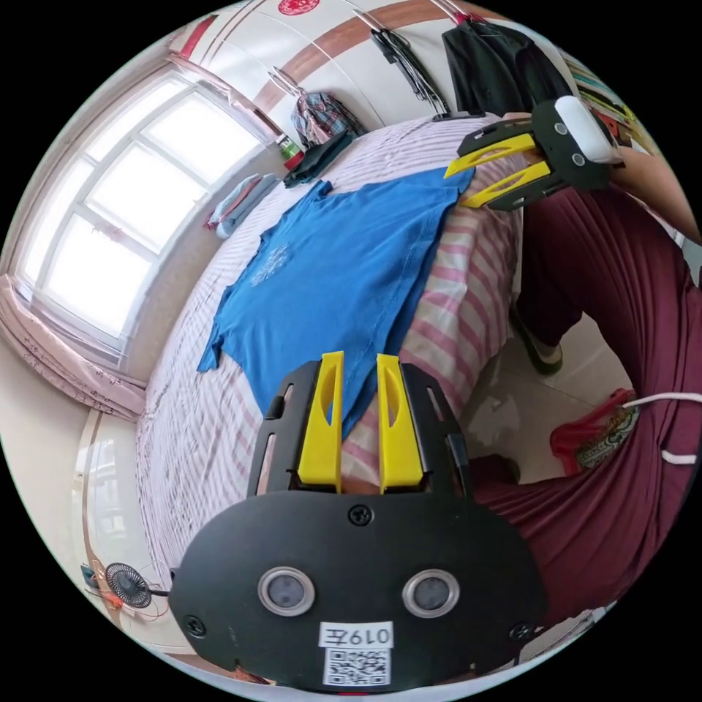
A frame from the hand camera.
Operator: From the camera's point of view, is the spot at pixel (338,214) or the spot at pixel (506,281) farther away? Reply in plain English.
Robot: The spot at pixel (338,214) sits farther back.
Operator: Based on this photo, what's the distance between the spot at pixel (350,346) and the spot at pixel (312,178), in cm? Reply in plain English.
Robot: Best guess: 101.0 cm.
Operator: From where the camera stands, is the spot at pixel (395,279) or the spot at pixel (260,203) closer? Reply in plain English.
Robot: The spot at pixel (395,279) is in front.
